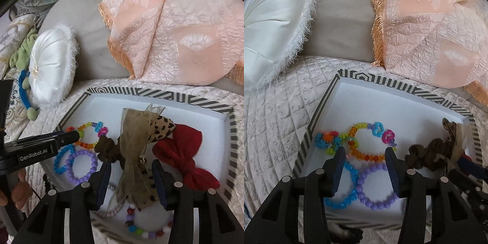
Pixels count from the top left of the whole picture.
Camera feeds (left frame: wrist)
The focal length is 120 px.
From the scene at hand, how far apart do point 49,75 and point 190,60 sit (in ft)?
1.420

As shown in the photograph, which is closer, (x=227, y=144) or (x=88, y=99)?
(x=227, y=144)

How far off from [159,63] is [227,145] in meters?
0.235

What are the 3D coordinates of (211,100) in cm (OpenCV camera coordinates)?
(14.1, -3.8, 14.3)

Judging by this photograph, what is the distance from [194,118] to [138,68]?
0.201 meters

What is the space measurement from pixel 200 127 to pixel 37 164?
1.310 feet

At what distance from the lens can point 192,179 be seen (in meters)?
0.105

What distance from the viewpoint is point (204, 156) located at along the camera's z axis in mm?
129

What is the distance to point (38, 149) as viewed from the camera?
0.313 feet

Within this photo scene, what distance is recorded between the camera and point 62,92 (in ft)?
1.233

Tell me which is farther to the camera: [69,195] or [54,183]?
[54,183]

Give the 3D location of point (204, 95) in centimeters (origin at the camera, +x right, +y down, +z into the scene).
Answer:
(18.2, -6.4, 20.6)

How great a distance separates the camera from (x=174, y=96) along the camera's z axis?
184 millimetres

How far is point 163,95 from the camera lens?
0.195 meters

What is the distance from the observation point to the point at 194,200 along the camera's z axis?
5.4 centimetres

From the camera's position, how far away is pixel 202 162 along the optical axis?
4.94 inches

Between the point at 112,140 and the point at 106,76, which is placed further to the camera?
the point at 106,76
